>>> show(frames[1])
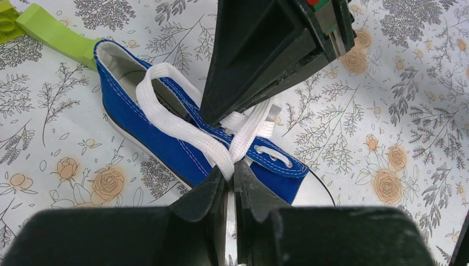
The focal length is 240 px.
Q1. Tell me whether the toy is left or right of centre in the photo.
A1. Left.

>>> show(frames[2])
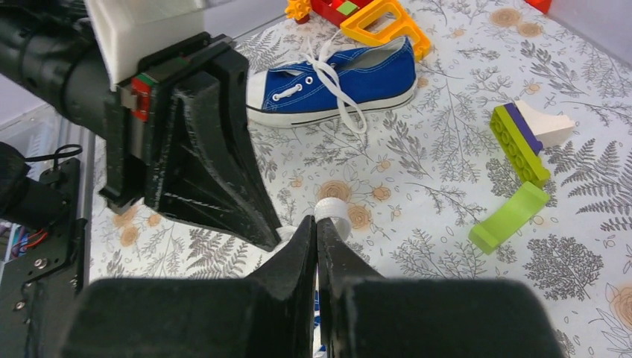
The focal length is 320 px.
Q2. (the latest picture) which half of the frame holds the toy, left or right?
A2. Right.

